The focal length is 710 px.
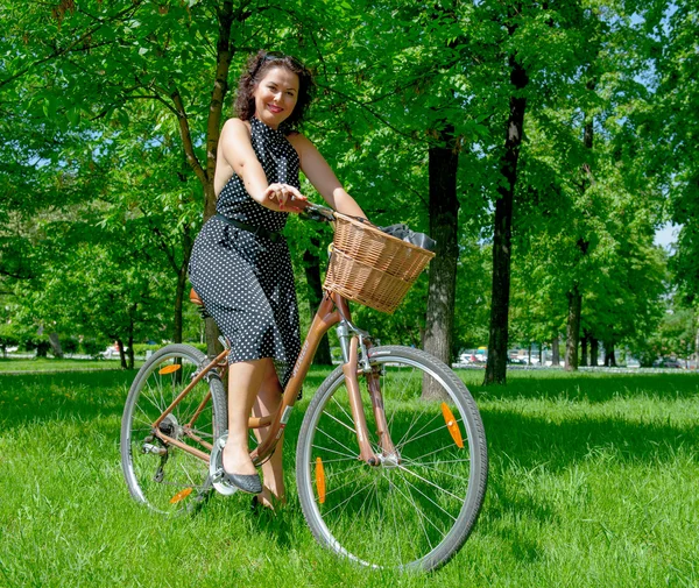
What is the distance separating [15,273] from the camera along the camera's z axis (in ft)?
52.5

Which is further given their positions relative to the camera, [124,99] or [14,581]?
[124,99]

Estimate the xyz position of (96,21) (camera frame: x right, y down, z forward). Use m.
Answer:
(-1.92, -2.06, 5.40)

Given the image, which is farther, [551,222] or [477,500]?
[551,222]

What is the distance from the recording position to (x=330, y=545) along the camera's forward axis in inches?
106

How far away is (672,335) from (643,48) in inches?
2020

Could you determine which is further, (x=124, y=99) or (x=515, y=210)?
(x=515, y=210)

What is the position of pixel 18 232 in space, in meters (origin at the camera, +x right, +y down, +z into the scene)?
(-7.75, -1.44, 16.67)

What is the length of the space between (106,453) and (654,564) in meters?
3.32

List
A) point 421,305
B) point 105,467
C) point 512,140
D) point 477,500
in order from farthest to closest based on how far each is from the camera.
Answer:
1. point 421,305
2. point 512,140
3. point 105,467
4. point 477,500

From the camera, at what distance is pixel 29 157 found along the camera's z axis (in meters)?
14.3

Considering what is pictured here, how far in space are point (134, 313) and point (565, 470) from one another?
20450mm

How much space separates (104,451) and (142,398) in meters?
0.84

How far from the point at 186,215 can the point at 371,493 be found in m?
8.24

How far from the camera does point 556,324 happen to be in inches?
1448

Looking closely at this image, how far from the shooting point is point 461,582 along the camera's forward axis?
7.94ft

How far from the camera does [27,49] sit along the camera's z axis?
5531mm

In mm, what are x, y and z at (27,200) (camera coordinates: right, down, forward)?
(-6372, -1844, 14109)

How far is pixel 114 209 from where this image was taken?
12852 mm

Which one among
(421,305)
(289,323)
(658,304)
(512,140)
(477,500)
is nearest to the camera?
(477,500)

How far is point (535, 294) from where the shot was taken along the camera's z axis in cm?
2841

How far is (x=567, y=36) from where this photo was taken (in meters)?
10.6

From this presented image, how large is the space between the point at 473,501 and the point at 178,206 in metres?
9.25
